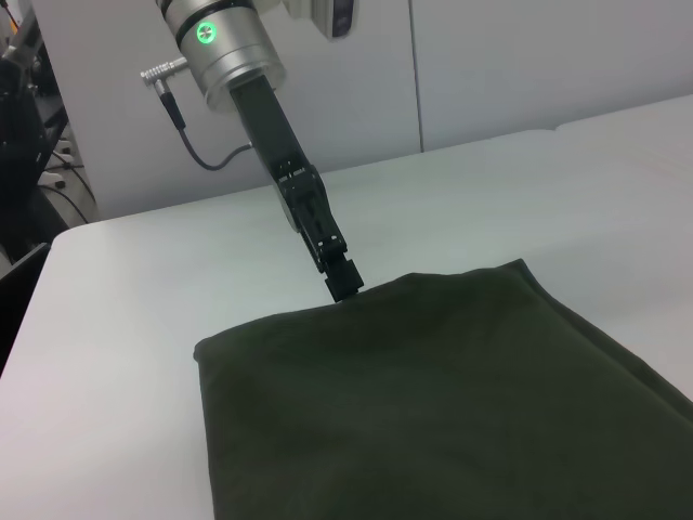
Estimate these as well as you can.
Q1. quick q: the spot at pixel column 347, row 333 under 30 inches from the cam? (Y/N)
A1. Y

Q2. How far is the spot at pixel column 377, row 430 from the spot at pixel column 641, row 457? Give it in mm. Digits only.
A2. 129

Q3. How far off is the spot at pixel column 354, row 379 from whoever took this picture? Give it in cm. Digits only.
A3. 39.5

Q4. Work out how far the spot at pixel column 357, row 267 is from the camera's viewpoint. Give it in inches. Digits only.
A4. 21.5

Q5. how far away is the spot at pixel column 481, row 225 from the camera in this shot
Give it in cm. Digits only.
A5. 58.8

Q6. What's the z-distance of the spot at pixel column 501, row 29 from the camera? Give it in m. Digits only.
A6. 0.798

